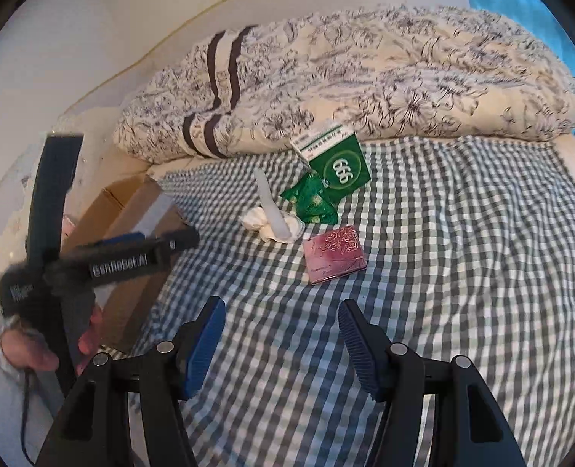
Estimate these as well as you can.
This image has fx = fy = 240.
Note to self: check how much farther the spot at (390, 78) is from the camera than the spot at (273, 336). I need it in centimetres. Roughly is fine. 13 centimetres
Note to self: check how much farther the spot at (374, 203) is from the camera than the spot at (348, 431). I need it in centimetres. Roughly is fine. 16 centimetres
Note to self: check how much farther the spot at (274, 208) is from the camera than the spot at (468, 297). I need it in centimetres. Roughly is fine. 16 centimetres
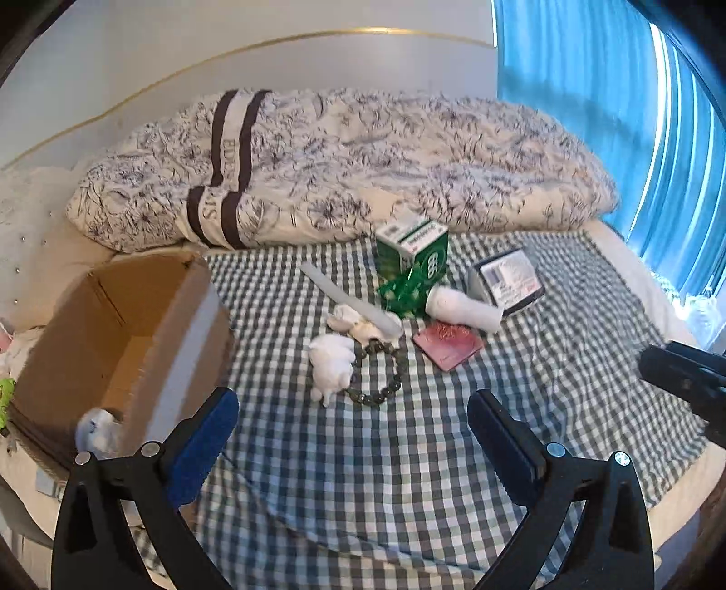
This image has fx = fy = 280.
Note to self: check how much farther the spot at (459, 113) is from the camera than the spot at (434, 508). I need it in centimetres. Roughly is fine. 39 centimetres
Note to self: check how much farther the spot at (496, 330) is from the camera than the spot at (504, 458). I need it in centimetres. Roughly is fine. 24 centimetres
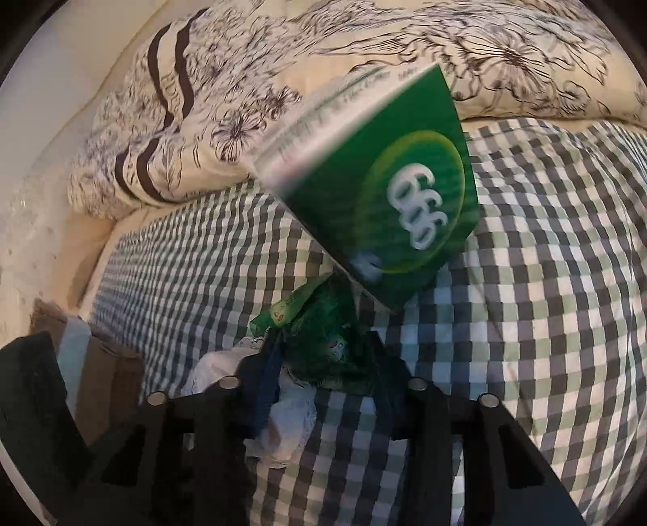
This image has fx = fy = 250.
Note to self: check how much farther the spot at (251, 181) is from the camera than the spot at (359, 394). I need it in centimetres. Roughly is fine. 14 centimetres
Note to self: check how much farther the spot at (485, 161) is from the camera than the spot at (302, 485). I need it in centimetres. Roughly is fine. 4 centimetres
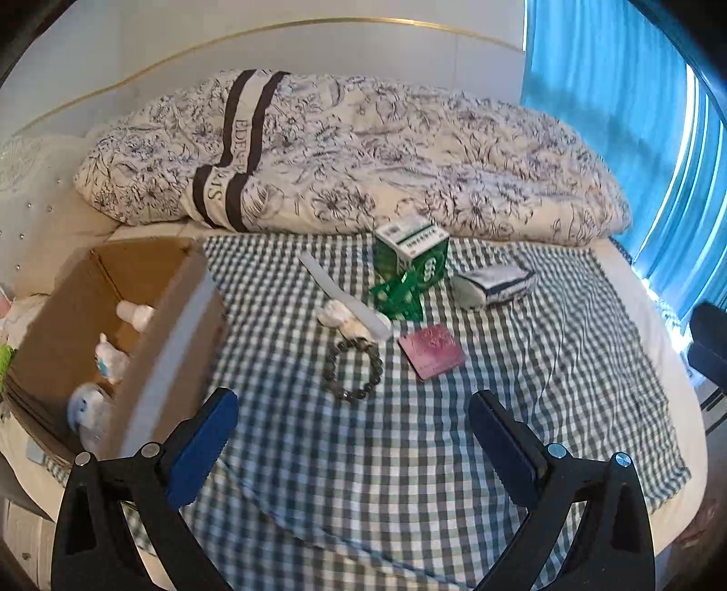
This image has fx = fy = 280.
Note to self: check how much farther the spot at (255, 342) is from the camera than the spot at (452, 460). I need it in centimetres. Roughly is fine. 11 centimetres
